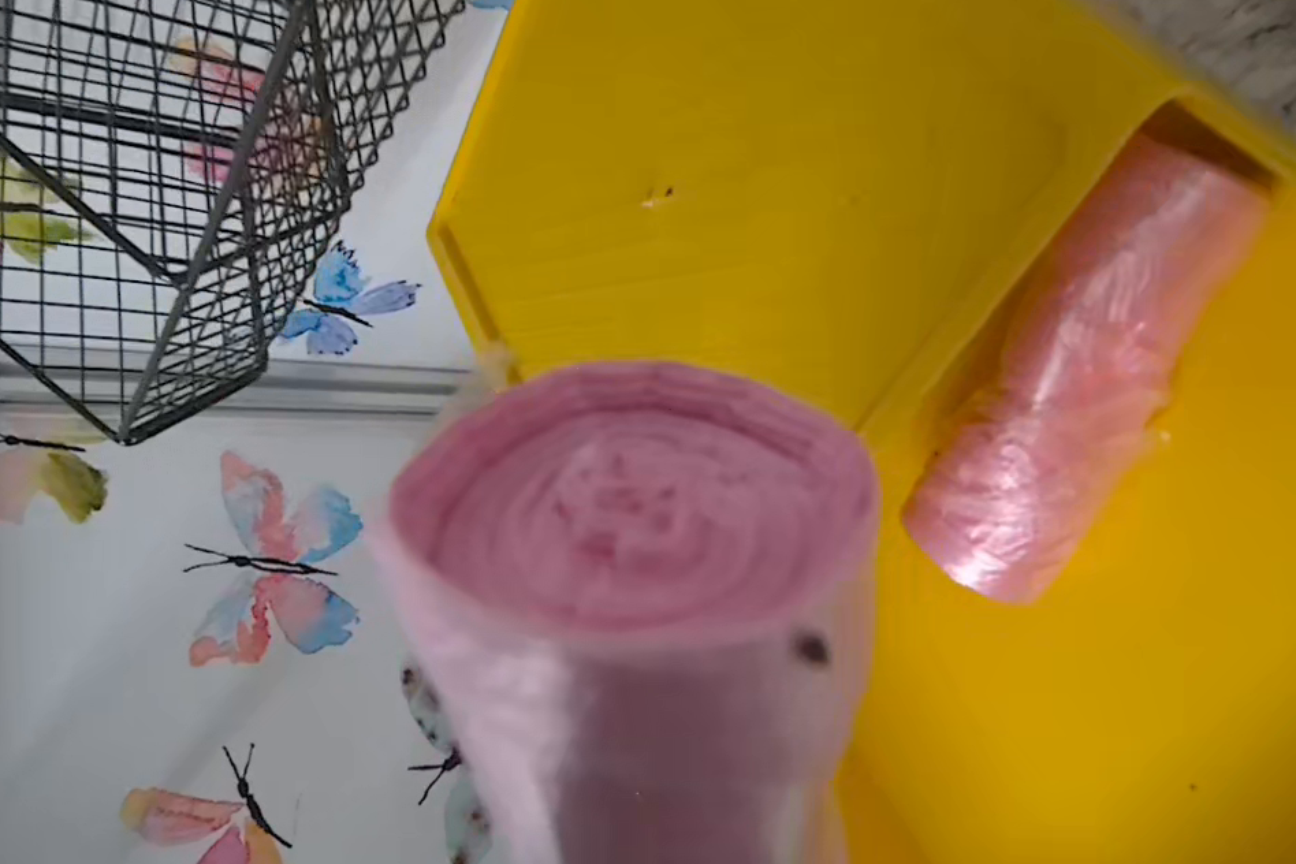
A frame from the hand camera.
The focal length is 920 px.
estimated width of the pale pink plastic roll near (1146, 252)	0.036 metres.
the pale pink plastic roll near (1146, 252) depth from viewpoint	0.184 metres.
